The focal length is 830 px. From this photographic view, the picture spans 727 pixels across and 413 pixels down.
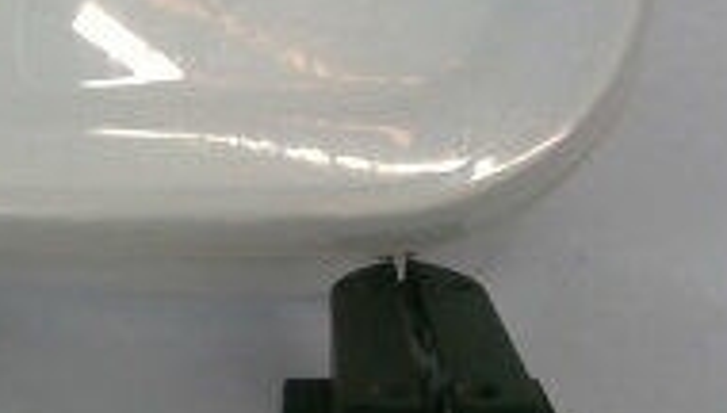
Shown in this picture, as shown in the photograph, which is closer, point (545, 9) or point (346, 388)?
point (346, 388)

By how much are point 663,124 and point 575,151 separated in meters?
0.02

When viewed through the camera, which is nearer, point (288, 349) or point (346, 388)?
point (346, 388)

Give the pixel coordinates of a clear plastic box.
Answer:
[116, 17]

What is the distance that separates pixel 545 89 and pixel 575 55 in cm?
1.2

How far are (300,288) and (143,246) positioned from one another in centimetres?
3.0

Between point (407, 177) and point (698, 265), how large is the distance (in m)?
0.05

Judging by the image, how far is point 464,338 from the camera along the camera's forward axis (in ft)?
0.29

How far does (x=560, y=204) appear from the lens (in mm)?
148

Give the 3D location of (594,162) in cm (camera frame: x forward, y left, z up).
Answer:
(15.0, -4.1, 0.7)

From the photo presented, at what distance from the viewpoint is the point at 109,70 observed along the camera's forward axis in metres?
0.15

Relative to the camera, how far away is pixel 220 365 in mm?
147

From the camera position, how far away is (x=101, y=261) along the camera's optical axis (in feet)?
0.50

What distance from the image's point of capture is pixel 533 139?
5.39 inches

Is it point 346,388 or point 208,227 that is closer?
point 346,388

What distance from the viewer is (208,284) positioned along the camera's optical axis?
0.485ft

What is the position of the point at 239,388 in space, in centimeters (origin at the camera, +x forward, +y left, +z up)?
(14.5, 2.2, -3.2)

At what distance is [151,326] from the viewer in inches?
5.87
